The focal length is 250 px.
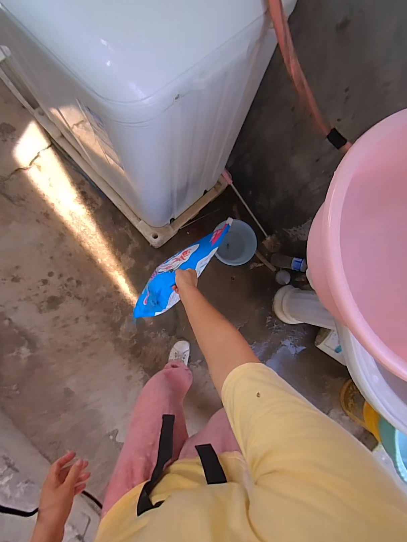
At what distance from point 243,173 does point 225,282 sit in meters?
0.510

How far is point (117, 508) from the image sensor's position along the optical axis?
0.435m

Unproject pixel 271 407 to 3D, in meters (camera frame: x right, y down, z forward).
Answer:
(0.067, 0.133, 0.244)

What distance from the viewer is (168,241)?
3.945ft

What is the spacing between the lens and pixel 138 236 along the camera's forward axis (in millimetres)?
1210

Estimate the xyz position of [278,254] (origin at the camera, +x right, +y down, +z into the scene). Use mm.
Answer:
(372, -84, 1237)

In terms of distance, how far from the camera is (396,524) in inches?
5.72

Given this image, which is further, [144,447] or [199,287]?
[199,287]

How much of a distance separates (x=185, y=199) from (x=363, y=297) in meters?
0.713

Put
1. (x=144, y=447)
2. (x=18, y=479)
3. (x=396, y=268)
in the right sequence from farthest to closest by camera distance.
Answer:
(x=18, y=479) → (x=396, y=268) → (x=144, y=447)

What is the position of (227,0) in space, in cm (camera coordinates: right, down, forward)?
(4.0, -44.9, 41.3)

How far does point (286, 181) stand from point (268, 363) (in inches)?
33.09

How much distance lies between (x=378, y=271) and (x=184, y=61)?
65.3cm

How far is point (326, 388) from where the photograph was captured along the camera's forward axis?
48.94 inches

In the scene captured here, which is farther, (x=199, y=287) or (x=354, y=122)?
(x=199, y=287)

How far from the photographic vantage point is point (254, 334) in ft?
4.029

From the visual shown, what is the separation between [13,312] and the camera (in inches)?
43.13

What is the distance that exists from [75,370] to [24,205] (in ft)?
2.608

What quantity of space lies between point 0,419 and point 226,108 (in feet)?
4.748

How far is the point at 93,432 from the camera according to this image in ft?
3.557

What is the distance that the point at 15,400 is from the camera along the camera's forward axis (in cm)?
106.1

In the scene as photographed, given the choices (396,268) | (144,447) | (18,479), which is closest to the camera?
(144,447)
